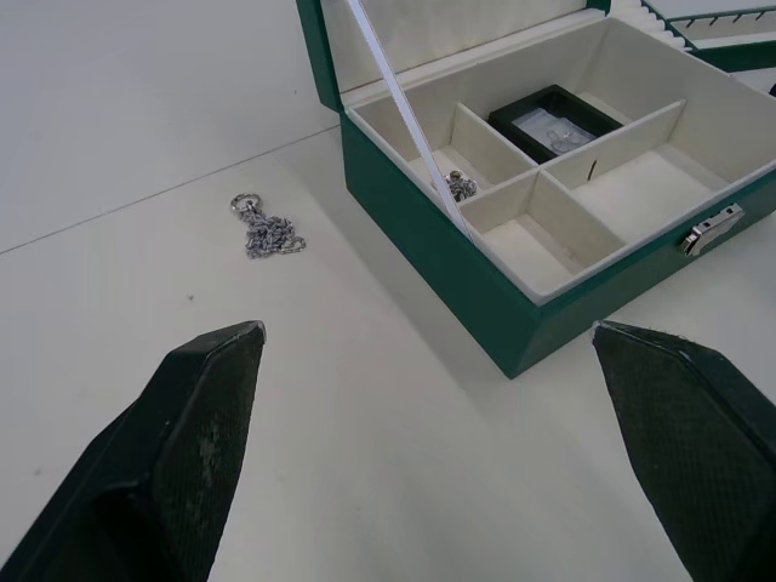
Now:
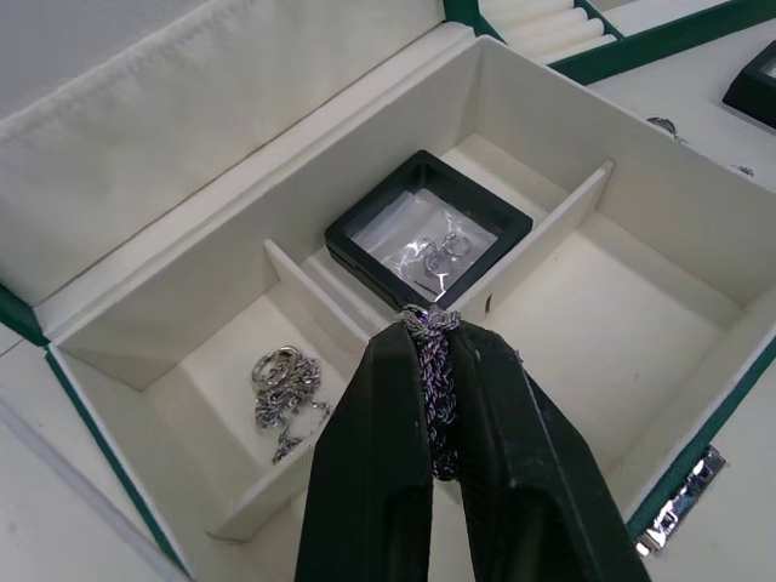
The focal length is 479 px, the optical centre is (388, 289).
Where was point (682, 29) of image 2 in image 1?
[740, 53]
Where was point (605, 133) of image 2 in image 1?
[683, 78]
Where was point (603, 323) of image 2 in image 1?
[666, 198]
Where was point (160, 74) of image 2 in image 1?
out of view
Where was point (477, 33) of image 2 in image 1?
[606, 15]
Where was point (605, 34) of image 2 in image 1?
[685, 46]
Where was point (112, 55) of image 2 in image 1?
out of view
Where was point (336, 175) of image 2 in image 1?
[507, 77]
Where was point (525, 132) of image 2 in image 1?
[625, 86]
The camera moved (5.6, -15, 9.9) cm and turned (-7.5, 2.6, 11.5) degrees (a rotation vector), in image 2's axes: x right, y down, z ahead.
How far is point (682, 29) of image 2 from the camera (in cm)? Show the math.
Match in image 1: (740, 53)
Lens distortion: small
Corrected for the turn = (740, 53) rotated by (7.5, -2.6, -11.5) degrees = (674, -91)
Parallax in y = -91 - 29 = -120 px
Pixels from centre = -91 - 289 = -380 px
Depth = (focal length · move down - pixels from centre · move ahead) / parallax = (479 · (-15) - (-380) · 9.9) / (-120) = (-7185 - (-3762)) / (-120) = -3423 / (-120) = 28.5 cm
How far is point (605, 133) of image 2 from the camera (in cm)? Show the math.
Match in image 1: (683, 78)
Lens distortion: small
Corrected for the turn = (683, 78) rotated by (7.5, -2.6, -11.5) degrees = (619, -52)
Parallax in y = -52 - 133 = -185 px
Pixels from centre = -52 - 289 = -341 px
Depth = (focal length · move down - pixels from centre · move ahead) / parallax = (479 · (-15) - (-341) · 9.9) / (-185) = (-7185 - (-3375.9)) / (-185) = -3809.1 / (-185) = 20.6 cm
